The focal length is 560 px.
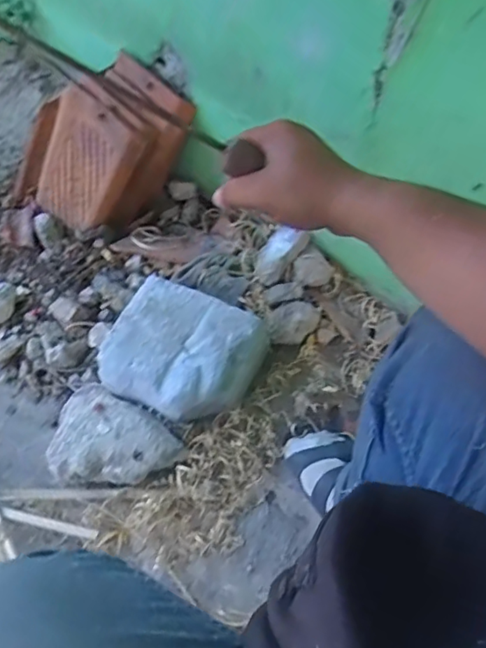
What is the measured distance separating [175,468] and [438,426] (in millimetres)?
481

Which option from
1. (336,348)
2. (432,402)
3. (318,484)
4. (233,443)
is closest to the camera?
(432,402)

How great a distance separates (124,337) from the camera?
2.831 feet

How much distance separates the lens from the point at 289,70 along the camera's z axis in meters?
0.771

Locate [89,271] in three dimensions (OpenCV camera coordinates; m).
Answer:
(-0.278, -0.095, 1.004)

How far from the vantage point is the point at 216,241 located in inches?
39.99

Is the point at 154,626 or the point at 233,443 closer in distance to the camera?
the point at 154,626

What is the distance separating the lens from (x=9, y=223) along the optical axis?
1.048 meters

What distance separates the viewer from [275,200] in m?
0.417

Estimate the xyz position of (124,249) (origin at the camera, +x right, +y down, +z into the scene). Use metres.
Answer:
(-0.216, -0.135, 1.015)

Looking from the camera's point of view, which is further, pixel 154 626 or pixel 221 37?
pixel 221 37

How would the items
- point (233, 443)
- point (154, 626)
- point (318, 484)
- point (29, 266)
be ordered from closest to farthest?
point (154, 626) → point (318, 484) → point (233, 443) → point (29, 266)

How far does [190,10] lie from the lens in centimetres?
82.7

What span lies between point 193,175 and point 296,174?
671mm

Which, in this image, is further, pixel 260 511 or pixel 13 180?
pixel 13 180

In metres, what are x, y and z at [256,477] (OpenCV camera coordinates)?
(0.020, 0.225, 0.817)

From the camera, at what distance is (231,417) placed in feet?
2.770

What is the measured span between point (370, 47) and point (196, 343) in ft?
1.517

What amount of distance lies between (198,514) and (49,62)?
3.178 ft

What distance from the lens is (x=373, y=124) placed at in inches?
29.86

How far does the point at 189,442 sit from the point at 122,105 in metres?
0.578

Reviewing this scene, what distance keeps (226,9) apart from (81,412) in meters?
0.621

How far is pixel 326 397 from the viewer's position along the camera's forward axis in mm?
842
